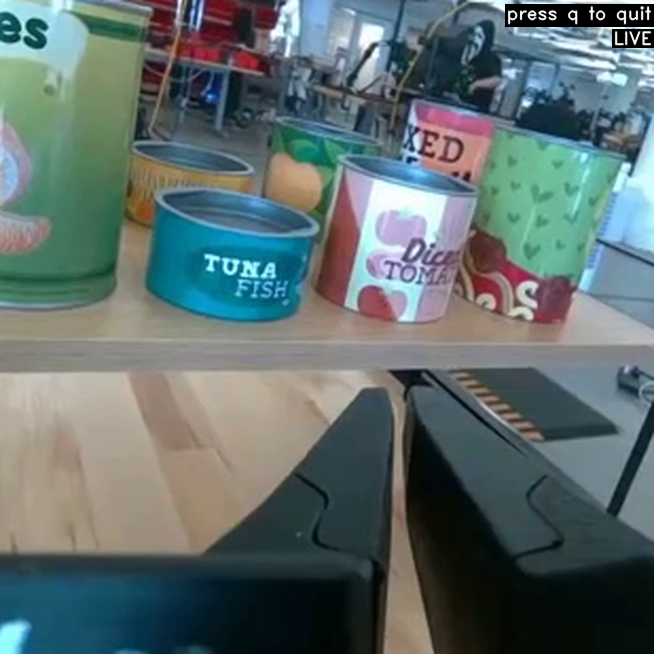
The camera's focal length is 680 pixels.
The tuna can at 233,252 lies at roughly 0.262m from the camera.
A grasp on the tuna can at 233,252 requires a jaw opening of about 0.065m.
